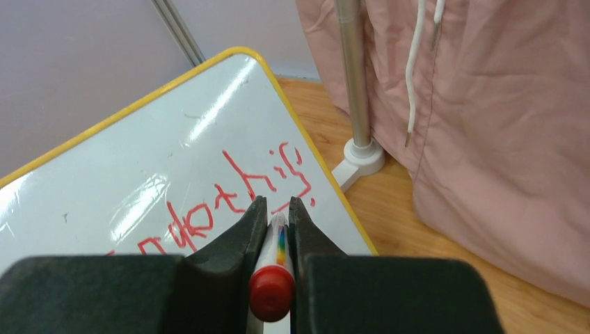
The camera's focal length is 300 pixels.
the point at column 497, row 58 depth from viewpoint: 177 mm
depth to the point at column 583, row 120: 158 mm
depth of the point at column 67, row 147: 241 mm
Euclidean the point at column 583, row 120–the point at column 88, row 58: 776 mm
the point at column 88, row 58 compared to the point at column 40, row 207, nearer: The point at column 40, row 207
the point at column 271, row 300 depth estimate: 70 mm
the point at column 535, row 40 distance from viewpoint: 156 mm
